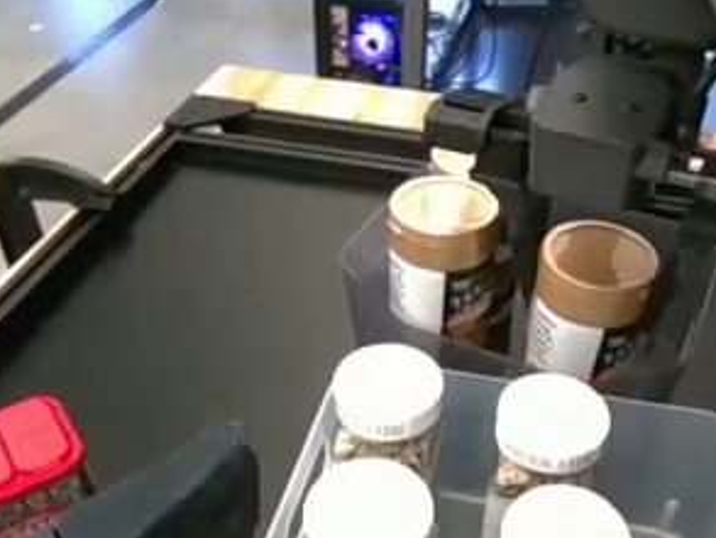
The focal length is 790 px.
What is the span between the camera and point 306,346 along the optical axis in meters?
0.51

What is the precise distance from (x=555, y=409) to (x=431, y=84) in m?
2.09

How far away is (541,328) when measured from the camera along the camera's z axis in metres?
0.39

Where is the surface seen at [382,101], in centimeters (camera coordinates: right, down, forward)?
(2.6, -16.1, 78.2)

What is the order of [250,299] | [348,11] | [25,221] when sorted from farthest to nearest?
[348,11] → [25,221] → [250,299]

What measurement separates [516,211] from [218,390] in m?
0.21

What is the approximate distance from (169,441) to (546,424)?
23.0 cm

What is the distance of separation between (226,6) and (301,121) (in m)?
2.84

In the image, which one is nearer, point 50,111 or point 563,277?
point 563,277

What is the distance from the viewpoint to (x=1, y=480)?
322mm

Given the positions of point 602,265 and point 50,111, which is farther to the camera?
point 50,111

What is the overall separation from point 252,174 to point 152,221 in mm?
96

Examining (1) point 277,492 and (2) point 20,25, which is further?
(2) point 20,25

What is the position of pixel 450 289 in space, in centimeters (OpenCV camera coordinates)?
(5.0, 1.1, 42.0)

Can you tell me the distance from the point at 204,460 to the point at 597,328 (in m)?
0.31

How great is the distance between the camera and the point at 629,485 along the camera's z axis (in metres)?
0.38

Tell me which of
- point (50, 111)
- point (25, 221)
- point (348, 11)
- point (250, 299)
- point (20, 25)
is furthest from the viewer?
point (20, 25)

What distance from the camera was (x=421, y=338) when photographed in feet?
1.43

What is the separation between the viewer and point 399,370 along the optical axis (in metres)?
0.33

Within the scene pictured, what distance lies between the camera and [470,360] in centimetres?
41.8

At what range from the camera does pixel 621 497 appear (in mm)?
382

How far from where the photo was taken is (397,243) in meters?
0.42

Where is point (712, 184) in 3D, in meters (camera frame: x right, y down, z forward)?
(0.149, -0.036, 0.321)
